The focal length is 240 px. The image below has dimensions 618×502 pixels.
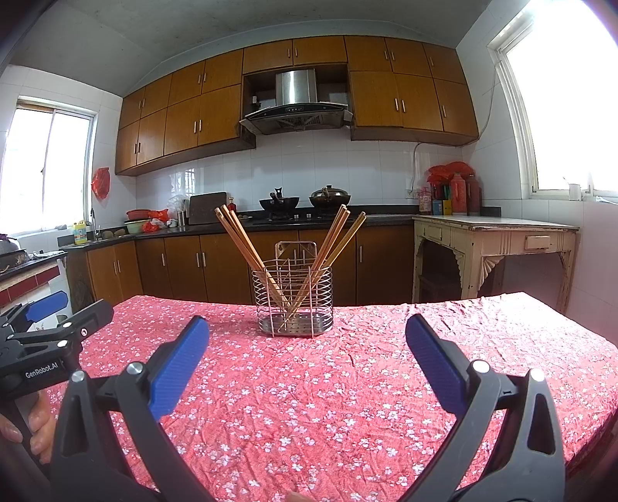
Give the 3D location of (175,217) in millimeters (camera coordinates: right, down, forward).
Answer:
(-1376, -361, 2183)

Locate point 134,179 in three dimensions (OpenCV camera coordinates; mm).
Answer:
(-2125, -891, 2244)

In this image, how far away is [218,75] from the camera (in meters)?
1.60

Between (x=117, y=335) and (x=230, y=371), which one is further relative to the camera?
(x=117, y=335)

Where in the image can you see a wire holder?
(292, 305)

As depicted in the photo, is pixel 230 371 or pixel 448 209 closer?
pixel 230 371

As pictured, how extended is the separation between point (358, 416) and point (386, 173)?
207.2cm

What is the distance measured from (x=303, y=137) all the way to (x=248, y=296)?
1.47 meters

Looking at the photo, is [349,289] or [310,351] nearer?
[310,351]

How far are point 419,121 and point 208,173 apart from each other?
199.7 cm

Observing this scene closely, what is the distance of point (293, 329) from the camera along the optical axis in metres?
0.44

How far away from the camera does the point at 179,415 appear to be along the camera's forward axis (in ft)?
0.69

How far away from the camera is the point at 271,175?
2.10m

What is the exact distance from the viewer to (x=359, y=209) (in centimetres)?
204.9

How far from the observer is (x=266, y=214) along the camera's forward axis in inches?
83.00

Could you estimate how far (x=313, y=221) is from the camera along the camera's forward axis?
5.390ft

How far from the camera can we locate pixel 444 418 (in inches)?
7.54

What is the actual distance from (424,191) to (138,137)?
2.86 m
